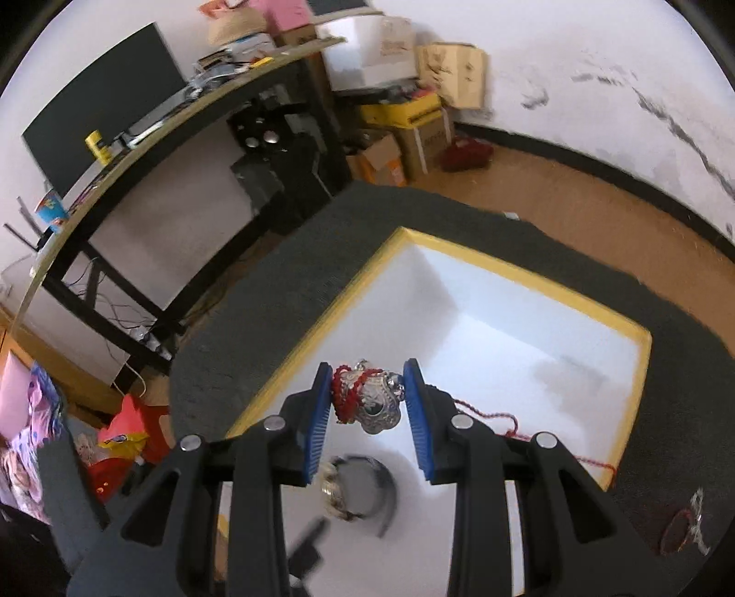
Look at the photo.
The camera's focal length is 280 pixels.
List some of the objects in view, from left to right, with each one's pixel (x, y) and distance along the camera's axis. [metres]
1. brown cardboard box: [380, 163], 1.035 m
2. yellow box: [406, 115], 0.944 m
3. brown cardboard box: [422, 146], 1.133 m
4. white box with yellow rim: [494, 335], 0.284 m

